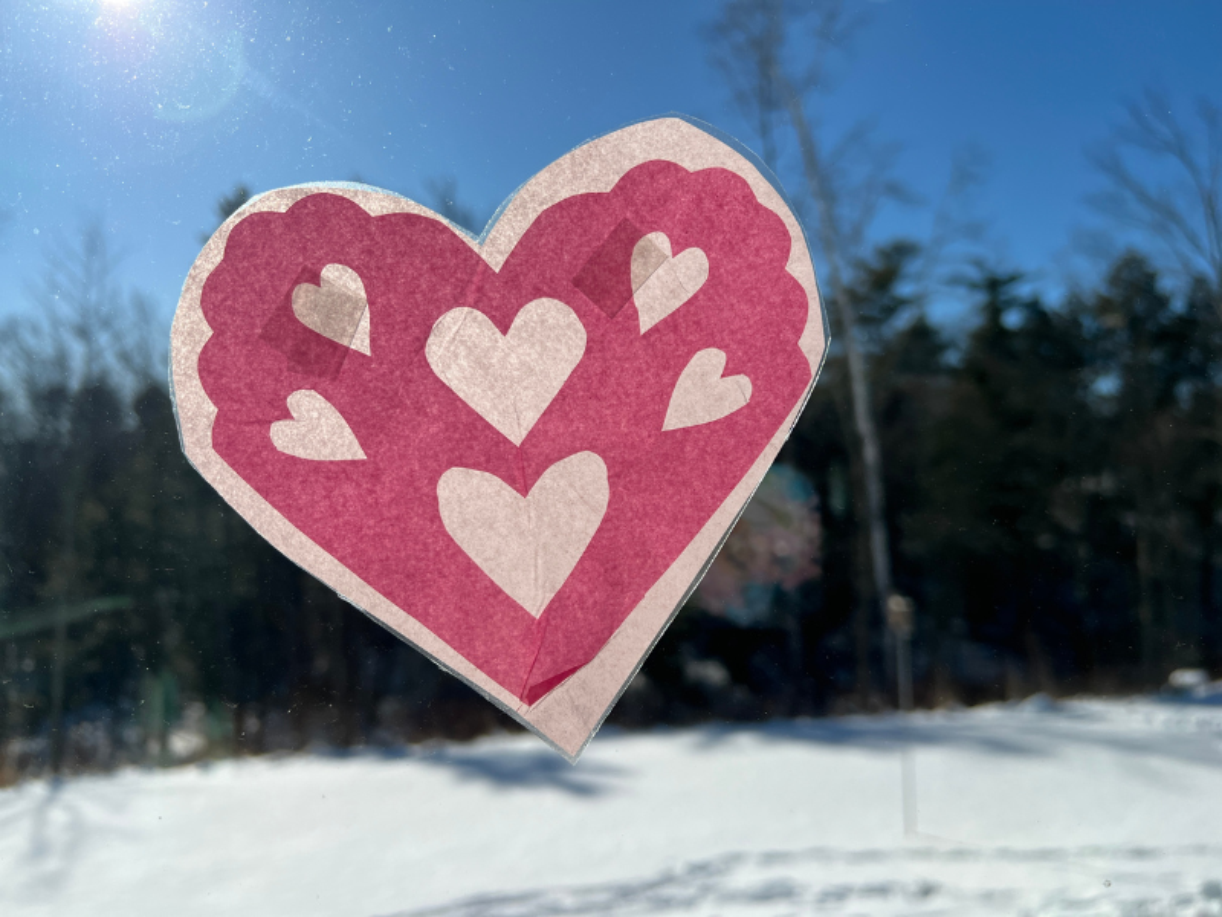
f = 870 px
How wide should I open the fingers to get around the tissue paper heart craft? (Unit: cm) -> 18.5
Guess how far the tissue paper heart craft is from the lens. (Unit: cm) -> 25.0
